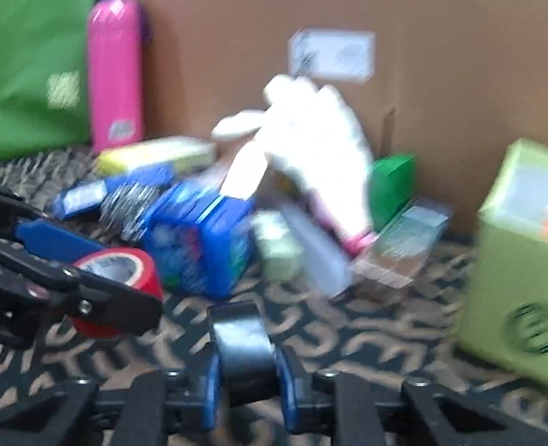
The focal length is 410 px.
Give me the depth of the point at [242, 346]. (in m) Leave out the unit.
0.117

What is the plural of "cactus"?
Cacti or cactuses

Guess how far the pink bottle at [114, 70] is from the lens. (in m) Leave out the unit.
0.440

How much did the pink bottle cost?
I can't tell its price from the photo.

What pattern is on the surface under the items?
Light curving shapes on dark

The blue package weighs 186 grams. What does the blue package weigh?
186 grams

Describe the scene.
A cluttered group of small items, including a blue package, a white glove-like object and a pink bottle, sits on a dark patterned surface in front of a brown cardboard-like backdrop. Black gripper parts are in the foreground, and a red roll is at the left. Green objects appear at both sides.

